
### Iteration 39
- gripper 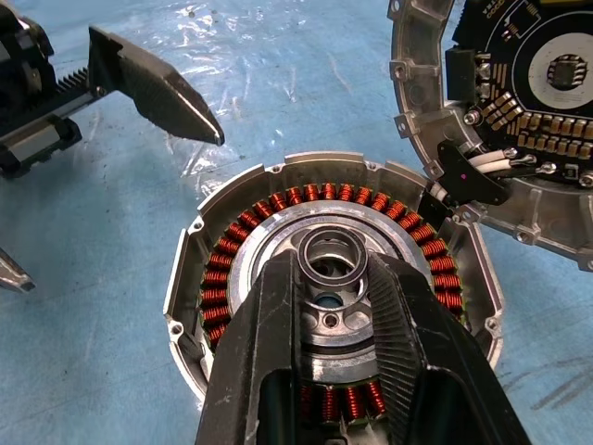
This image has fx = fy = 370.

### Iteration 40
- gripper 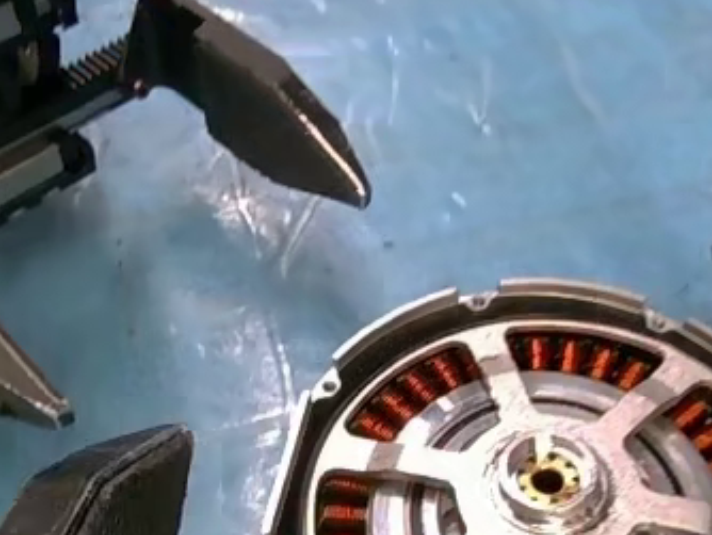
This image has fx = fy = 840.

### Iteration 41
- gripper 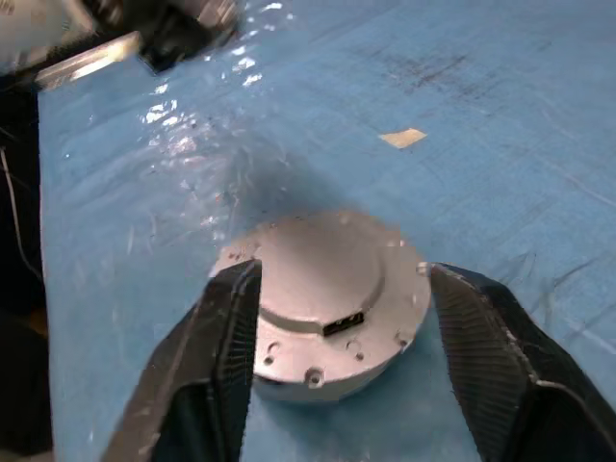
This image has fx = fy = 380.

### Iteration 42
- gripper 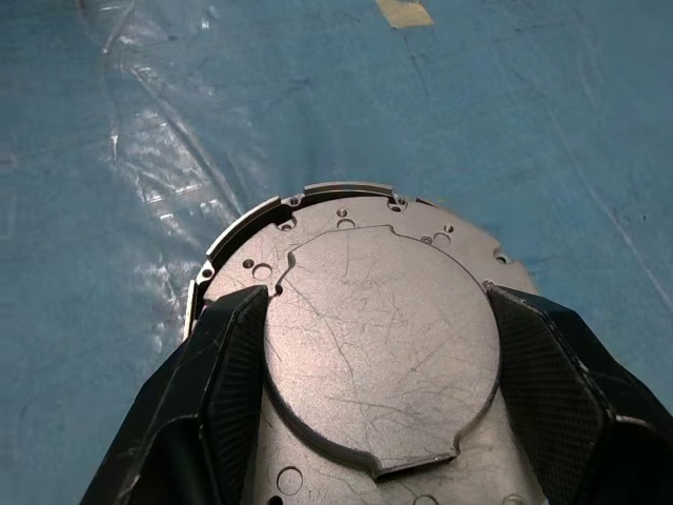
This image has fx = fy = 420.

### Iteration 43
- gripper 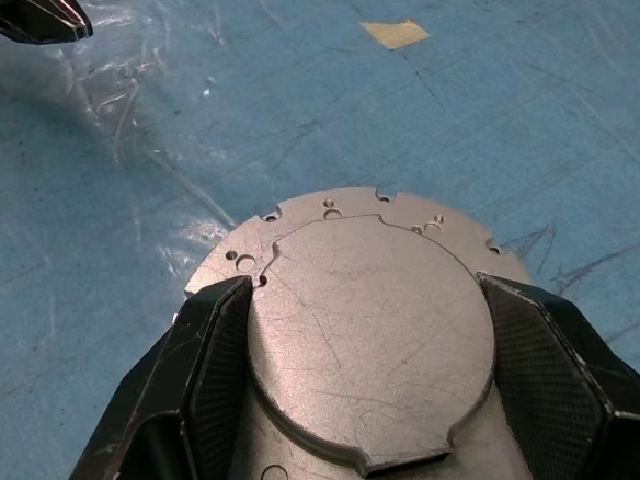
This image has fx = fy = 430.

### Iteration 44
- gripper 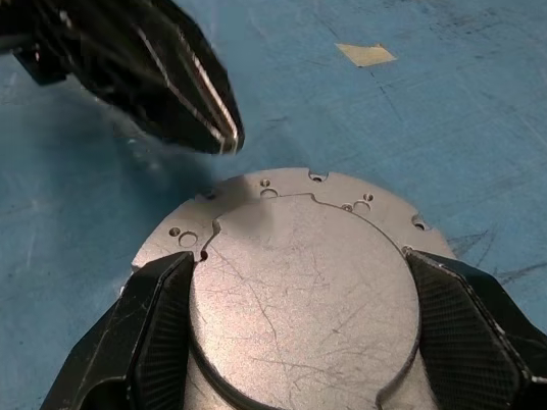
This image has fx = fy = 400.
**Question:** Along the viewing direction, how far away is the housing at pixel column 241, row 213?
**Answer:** Approximately 10.9 cm.

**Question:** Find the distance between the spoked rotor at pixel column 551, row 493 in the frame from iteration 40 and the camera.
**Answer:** It's about 13.4 cm away.

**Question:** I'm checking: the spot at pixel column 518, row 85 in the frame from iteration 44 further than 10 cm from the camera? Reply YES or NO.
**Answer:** YES

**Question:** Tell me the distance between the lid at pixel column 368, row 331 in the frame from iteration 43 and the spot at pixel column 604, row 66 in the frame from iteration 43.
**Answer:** Looks like 18.7 cm.

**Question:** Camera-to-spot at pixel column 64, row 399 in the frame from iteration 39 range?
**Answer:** Looks like 12.0 cm.

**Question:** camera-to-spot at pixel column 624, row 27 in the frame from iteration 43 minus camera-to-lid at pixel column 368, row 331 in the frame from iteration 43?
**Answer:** by 11.8 cm

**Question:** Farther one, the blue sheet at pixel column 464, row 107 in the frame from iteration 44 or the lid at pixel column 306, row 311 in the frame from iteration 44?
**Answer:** The blue sheet is further away.

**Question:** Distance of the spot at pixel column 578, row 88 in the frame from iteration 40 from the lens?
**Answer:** Somewhere near 25.2 cm.

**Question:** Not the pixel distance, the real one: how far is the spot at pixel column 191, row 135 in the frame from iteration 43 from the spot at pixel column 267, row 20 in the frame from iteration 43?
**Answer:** It's about 8.5 cm.

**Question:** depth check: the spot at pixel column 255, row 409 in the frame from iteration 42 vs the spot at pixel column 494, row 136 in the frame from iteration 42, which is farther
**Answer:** The more distant is the spot at pixel column 494, row 136 in the frame from iteration 42.

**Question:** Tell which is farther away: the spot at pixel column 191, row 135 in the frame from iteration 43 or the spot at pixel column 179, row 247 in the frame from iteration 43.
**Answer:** The spot at pixel column 191, row 135 in the frame from iteration 43 is further away.

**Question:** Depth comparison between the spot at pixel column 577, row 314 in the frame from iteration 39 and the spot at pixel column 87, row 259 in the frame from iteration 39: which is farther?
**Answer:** I'd go with the spot at pixel column 87, row 259 in the frame from iteration 39.

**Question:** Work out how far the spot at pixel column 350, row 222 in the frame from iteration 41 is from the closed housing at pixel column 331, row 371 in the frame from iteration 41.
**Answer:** Best guess: 7.2 cm.

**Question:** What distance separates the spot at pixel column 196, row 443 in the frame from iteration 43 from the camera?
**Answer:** It's roughly 6.4 cm from the lens.

